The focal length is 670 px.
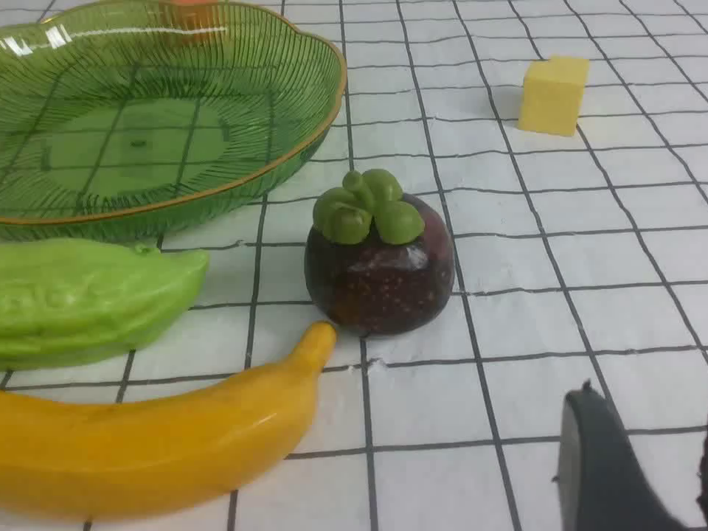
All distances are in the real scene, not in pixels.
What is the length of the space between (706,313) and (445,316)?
116mm

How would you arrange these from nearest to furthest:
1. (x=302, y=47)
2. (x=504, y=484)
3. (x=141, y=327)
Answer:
(x=504, y=484)
(x=141, y=327)
(x=302, y=47)

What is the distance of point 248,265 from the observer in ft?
1.084

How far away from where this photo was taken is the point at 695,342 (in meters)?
0.277

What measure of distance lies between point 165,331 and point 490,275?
0.492 feet

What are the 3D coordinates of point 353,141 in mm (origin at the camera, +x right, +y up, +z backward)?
(0, 75, -410)

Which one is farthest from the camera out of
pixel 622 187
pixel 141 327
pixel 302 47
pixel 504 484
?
pixel 302 47

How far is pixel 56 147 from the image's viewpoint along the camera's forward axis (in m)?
0.408

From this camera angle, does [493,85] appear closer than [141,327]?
No

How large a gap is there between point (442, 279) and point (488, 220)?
86 millimetres

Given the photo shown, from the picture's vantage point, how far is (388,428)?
0.256 m

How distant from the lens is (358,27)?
1.768ft

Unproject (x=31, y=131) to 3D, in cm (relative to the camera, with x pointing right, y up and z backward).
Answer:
(-19.4, 8.1, -42.1)

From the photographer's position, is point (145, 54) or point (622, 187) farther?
point (145, 54)

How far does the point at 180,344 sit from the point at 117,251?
4.8cm

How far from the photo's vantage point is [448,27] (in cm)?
53.0

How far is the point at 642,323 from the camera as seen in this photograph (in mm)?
287

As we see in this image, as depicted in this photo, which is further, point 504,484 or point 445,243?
point 445,243

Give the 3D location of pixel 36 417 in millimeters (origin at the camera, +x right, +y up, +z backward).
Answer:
(-104, -50, -227)

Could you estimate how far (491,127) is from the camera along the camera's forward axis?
1.359ft

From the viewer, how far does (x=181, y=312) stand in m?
0.287

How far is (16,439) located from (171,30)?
1.058 feet

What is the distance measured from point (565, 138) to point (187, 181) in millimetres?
224
